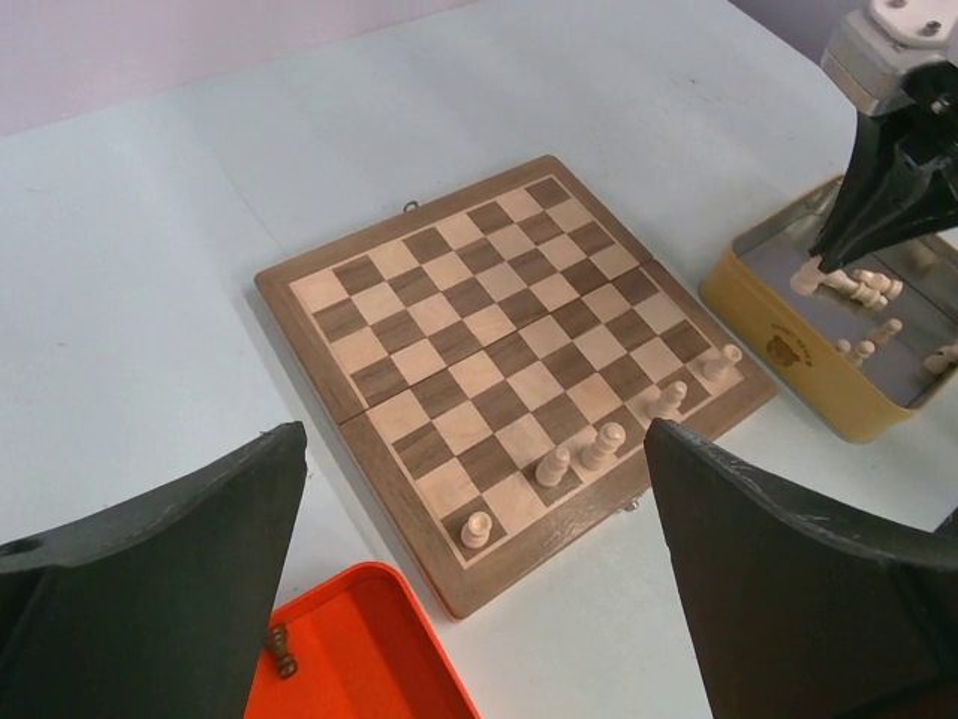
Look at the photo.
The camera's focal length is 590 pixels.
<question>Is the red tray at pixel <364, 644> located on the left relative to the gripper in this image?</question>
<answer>Yes</answer>
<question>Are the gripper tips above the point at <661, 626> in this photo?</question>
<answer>Yes.</answer>
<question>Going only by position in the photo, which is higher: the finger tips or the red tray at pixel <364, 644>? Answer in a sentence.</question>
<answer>The finger tips are higher in the photo.</answer>
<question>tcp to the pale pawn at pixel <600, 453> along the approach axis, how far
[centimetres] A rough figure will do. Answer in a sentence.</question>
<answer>The axial distance from the jaws to the pale pawn at pixel <600, 453> is 11 cm.</answer>
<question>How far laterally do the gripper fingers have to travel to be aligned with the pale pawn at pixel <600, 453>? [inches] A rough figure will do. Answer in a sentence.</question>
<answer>In the left-right direction, the pale pawn at pixel <600, 453> is displaced from the claw by 3 in to the right.</answer>
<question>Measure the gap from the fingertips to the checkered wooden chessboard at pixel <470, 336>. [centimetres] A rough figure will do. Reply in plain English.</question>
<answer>Straight-line range from the fingertips to the checkered wooden chessboard at pixel <470, 336>: 28 cm.</answer>
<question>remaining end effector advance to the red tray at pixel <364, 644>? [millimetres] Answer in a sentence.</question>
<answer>Along the gripper's pointing direction, the red tray at pixel <364, 644> lies ahead of the fingertips by 8 mm.</answer>
